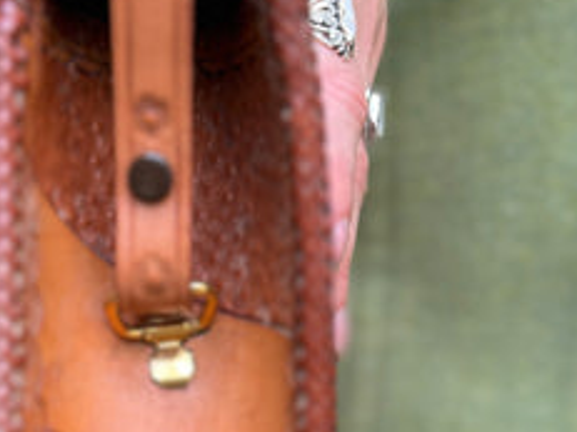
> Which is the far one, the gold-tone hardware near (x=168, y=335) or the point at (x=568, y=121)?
Looks like the point at (x=568, y=121).
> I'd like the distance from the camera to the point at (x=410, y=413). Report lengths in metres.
0.932 metres.
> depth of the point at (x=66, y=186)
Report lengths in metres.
0.649 metres, roughly.
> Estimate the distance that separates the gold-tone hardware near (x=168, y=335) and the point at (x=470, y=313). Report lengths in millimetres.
Roughly 281 millimetres.
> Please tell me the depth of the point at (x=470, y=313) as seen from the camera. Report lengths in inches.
Roughly 35.8 inches.
